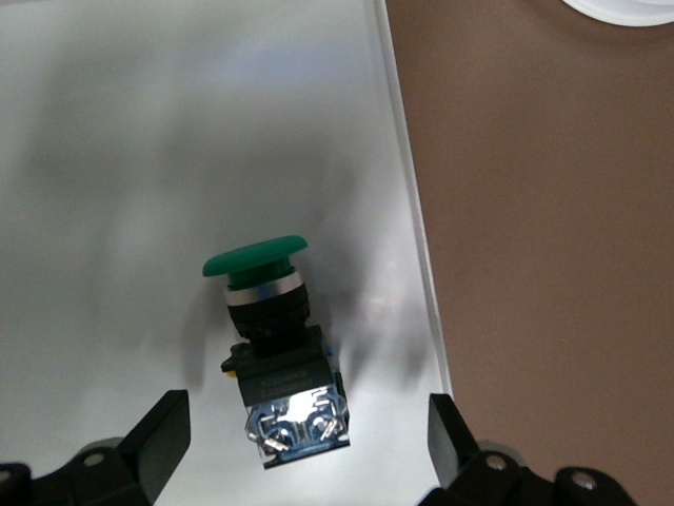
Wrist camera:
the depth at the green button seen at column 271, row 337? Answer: roughly 14.9 cm
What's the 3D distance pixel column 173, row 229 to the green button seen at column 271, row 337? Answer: roughly 6.6 cm
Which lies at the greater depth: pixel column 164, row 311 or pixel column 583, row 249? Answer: pixel column 583, row 249
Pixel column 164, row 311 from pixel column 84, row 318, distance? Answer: roughly 3.4 cm
